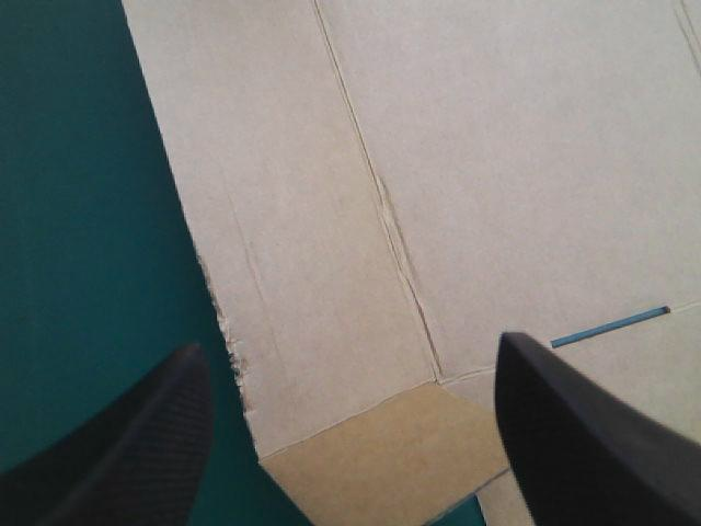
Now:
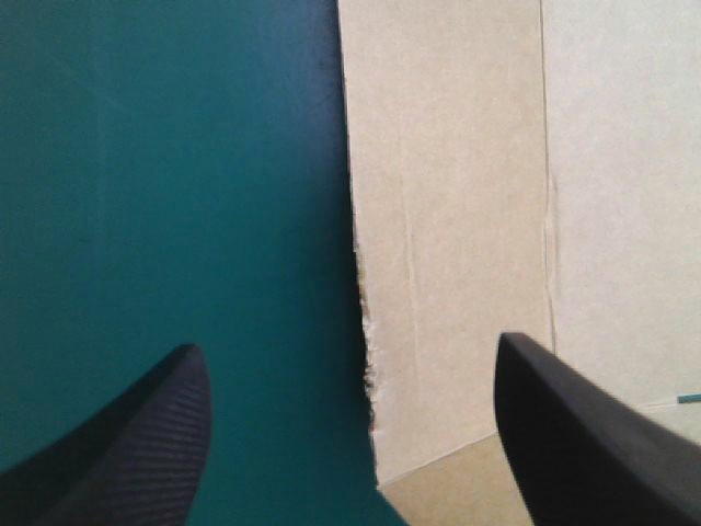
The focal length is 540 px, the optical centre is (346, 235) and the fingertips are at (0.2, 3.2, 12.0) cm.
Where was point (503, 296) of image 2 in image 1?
[356, 281]
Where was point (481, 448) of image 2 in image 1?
[363, 418]
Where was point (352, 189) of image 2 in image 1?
[183, 212]
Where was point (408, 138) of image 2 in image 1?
[229, 169]
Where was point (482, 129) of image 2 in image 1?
[299, 152]
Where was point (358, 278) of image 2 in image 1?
[207, 284]
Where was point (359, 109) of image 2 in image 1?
[179, 153]
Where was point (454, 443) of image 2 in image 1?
[334, 416]
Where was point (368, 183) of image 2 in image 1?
[198, 207]
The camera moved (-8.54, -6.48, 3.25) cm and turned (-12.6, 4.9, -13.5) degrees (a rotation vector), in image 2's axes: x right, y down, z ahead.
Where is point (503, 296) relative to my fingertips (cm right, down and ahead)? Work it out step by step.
Same point in image 1: (356, 281)
Lens distortion: small
With the camera's turn undone = (356, 281) rotated by (12.6, -4.9, 13.5) degrees = (313, 158)
Disparity in x = 313 - 503 = -190 px
Pixels from centre = 313 - 346 = -33 px
Depth = (focal length · move right - pixels from centre · move ahead) / disparity = (540 · (-8.54) - (-33) · 3.25) / (-190) = (-4611.6 - (-107.25)) / (-190) = -4504.35 / (-190) = 23.7 cm
Right of the camera = (x - centre x) · depth / focal length = (503 - 346) · 23.7 / 540 = 6.9 cm
Down from the camera = (y - centre y) · depth / focal length = (296 - 235) · 23.7 / 540 = 2.7 cm
Offset = (right, down, depth) - fingertips = (6.9, 2.7, 23.7) - (0.2, 3.2, 12.0) = (6.7, -0.5, 11.7) cm
Would the fingertips close on that exact spot? no
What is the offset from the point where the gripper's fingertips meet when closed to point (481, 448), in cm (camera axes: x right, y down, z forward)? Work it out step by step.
Same point in image 1: (363, 418)
Lens distortion: small
With the camera's turn undone = (363, 418) rotated by (12.6, -4.9, 13.5) degrees = (290, 288)
Disparity in x = 290 - 481 = -191 px
Pixels from centre = 290 - 346 = -56 px
Depth = (focal length · move right - pixels from centre · move ahead) / disparity = (540 · (-8.54) - (-56) · 3.25) / (-191) = (-4611.6 - (-182)) / (-191) = -4429.6 / (-191) = 23.2 cm
Right of the camera = (x - centre x) · depth / focal length = (481 - 346) · 23.2 / 540 = 5.8 cm
Down from the camera = (y - centre y) · depth / focal length = (448 - 235) · 23.2 / 540 = 9.2 cm
Offset = (right, down, depth) - fingertips = (5.8, 9.2, 23.2) - (0.2, 3.2, 12.0) = (5.6, 6.0, 11.2) cm
Would the fingertips close on that exact spot? no
